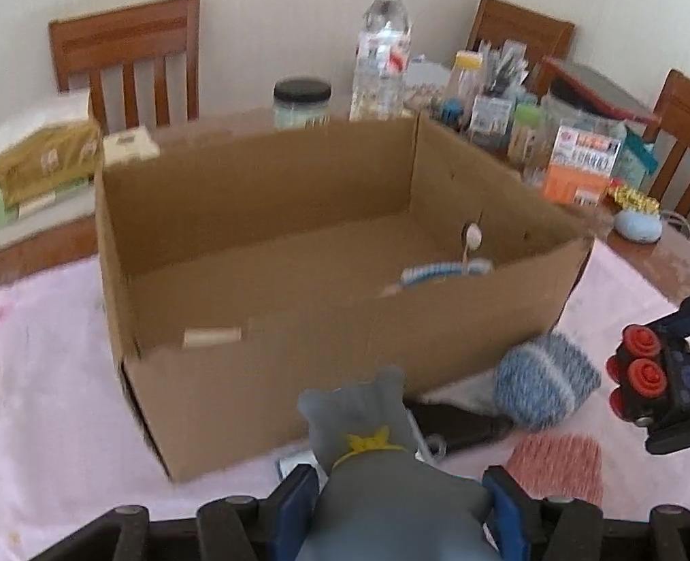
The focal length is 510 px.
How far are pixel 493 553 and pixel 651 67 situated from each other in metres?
1.327

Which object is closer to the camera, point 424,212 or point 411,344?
point 411,344

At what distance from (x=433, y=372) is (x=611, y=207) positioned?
1.357 ft

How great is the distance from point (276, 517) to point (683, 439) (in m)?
0.182

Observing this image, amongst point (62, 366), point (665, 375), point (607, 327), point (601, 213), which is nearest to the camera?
point (665, 375)

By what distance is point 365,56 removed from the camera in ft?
1.887

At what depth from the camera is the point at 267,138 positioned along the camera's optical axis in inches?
15.77

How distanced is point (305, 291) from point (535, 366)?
0.191 meters

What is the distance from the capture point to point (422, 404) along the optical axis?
307mm

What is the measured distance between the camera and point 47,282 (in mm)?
402

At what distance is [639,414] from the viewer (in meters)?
0.192

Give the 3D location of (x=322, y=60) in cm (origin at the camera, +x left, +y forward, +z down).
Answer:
(8.0, 141.1, -65.7)

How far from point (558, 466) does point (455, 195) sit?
26.5 cm

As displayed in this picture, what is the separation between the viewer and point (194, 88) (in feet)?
3.979

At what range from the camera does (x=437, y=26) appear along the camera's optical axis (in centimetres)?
149.8

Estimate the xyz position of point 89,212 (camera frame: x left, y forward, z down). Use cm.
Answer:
(28.0, 50.4, -8.3)

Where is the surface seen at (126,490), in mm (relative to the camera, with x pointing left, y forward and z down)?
(133, 261, 118)

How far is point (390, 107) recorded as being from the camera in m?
0.614

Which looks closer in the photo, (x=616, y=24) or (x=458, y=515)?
(x=458, y=515)

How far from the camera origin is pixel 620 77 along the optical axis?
3.682 ft

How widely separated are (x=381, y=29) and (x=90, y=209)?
384mm

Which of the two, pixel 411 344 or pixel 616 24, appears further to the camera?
pixel 616 24

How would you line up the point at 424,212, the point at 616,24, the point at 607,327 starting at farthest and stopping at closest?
the point at 616,24, the point at 424,212, the point at 607,327
